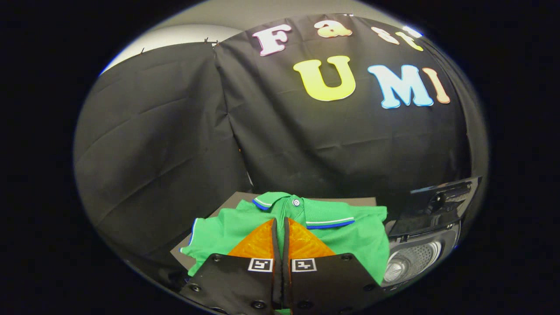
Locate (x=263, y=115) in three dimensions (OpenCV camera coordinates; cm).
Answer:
(-11.5, -31.0, 76.7)

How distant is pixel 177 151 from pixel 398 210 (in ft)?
4.645

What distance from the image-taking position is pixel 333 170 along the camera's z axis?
821mm

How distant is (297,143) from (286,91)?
351 mm

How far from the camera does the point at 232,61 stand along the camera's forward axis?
25.23 inches

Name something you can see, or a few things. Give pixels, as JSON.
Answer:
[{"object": "flat grey-brown table", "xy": [227, 202]}, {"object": "blue-edged cuff", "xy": [193, 232]}, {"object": "perforated metal drum", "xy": [411, 260]}]

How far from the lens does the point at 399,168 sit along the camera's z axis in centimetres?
64.4

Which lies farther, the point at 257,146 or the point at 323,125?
the point at 257,146

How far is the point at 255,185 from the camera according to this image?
0.943m

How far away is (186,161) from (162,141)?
170mm

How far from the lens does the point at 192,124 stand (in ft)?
1.937

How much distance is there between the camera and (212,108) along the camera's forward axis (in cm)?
67.4

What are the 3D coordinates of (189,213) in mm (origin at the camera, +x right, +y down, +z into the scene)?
(-482, 293, 576)

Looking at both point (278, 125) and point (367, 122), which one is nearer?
point (367, 122)

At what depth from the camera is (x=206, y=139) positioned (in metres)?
0.655

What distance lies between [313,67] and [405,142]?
0.713m

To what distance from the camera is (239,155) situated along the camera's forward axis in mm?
826
